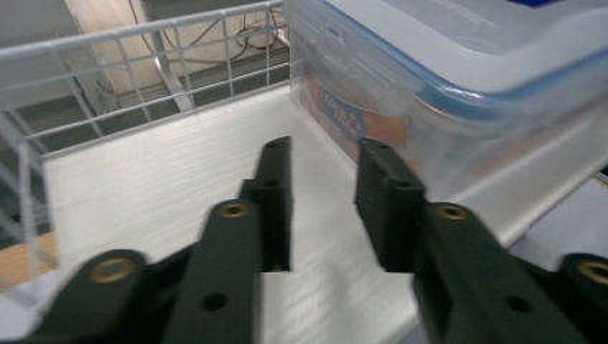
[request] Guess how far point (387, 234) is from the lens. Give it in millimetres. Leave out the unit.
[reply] 86
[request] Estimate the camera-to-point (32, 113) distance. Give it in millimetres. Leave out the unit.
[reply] 1346
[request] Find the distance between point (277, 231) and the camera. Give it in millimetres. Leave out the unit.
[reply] 85
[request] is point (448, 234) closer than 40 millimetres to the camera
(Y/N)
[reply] N
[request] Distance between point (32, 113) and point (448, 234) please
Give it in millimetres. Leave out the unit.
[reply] 1784
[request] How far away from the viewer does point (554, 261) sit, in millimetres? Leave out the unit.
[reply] 355
